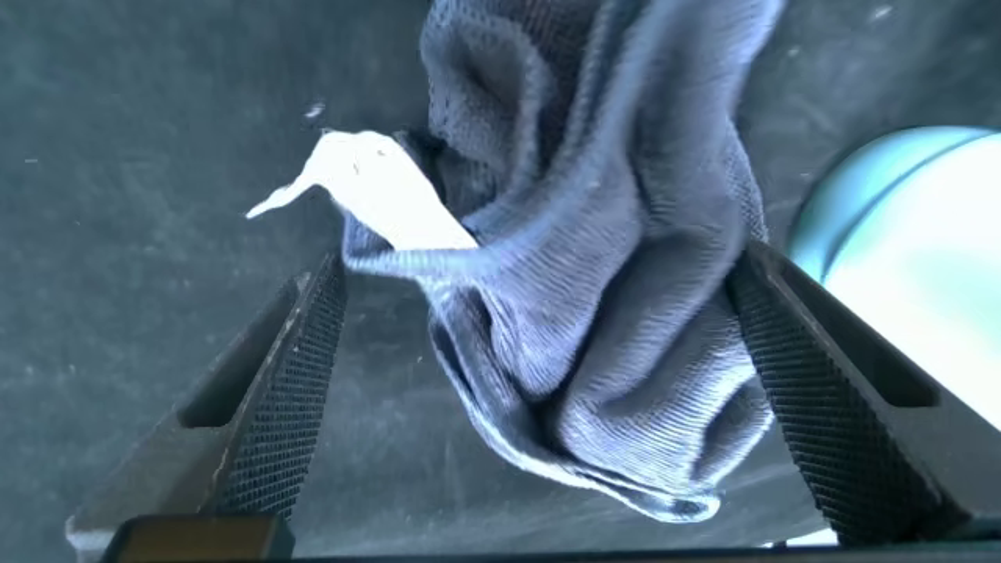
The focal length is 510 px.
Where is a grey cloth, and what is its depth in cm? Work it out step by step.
Location: (623, 252)
Opposite edges: (344, 252), (732, 261)
Span in pixels = sqrt((732 - 344)**2 + (261 - 252)**2) = 388 px
Real span ~ 7.6 cm
Distance from the camera = focal length * real span / span in pixels = 510 * 7.6 / 388 = 10.0 cm
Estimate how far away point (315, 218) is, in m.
0.12
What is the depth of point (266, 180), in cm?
11.3
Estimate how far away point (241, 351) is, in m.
0.09
